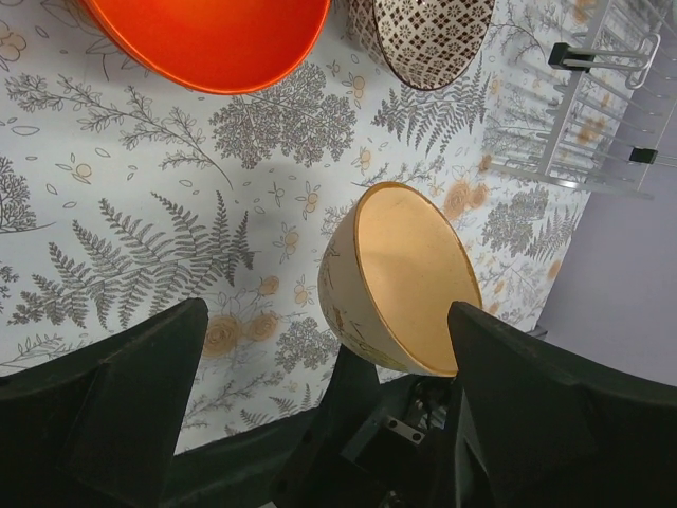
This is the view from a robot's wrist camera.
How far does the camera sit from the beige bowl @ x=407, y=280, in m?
It's roughly 0.257 m from the lens.

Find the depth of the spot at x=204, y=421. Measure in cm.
It's 36.0 cm away.

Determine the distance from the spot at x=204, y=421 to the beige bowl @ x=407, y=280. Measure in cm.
approx 22.8 cm

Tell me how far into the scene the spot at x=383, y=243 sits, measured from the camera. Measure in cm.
It's roughly 25.2 cm from the lens.

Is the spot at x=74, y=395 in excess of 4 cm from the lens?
yes

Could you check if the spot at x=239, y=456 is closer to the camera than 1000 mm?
yes

